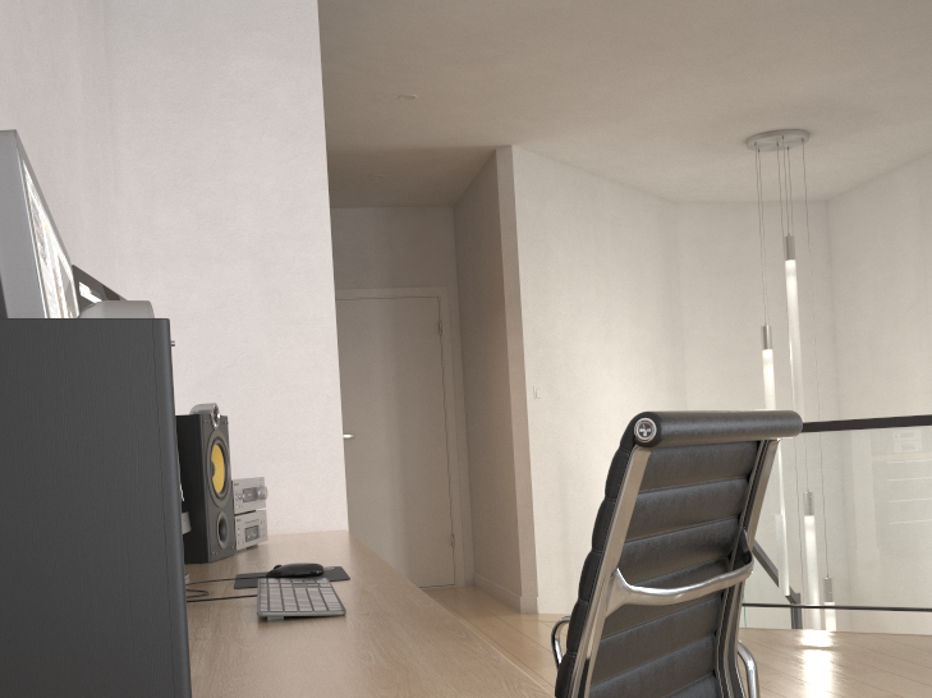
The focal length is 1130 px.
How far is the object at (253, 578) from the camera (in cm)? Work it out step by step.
Edge pixels: (234, 582), (346, 573)
True size ≈ 20.5 cm
Size in the image = √((346 - 234)² + (582 - 573)²) = 112 px
Distance = focal length × true size / size in the image = 1130 × 20.5 / 112 = 206.8 cm
